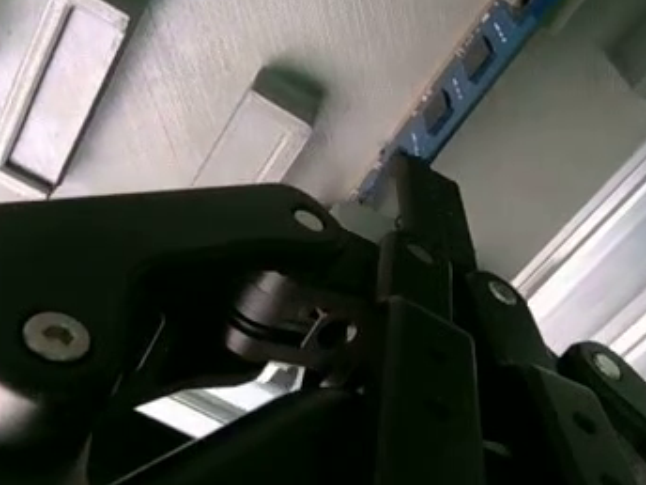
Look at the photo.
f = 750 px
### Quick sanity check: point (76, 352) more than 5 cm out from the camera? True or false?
True.

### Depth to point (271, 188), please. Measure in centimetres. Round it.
12 cm.

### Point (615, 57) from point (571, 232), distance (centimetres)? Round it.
5 cm.

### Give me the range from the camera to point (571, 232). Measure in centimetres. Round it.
21 cm.

